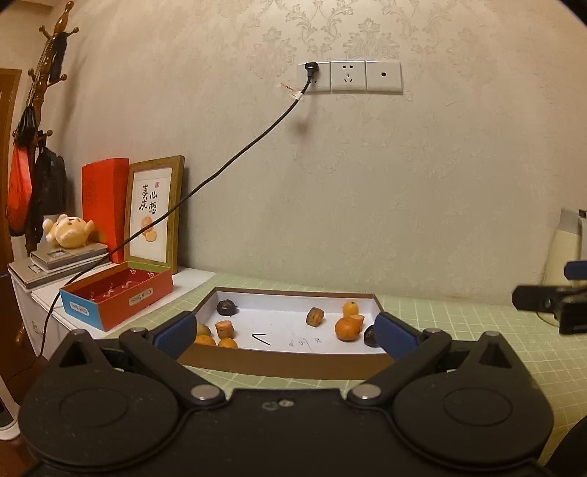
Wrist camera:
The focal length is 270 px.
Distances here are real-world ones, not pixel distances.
I want to know how far the spot at (304,47) is from the spot at (137,219). Answer: 29 in
Is the spot at (227,106) at less than 20 in from the camera? Reply YES or NO. Answer: NO
The spot at (301,341) from the spot at (139,105), distance? Answer: 37 in
I'd like to know which is nearer the camera: the spot at (304,47) or the spot at (139,105). Answer: The spot at (304,47)
Estimate the distance from the camera to the spot at (289,67). Answer: 24 in
Estimate the camera's range to the spot at (137,219). Answer: 32 in
Say the depth of the spot at (399,88). Answer: 21 in
Depth reading at the spot at (301,341)? Answer: 18 in
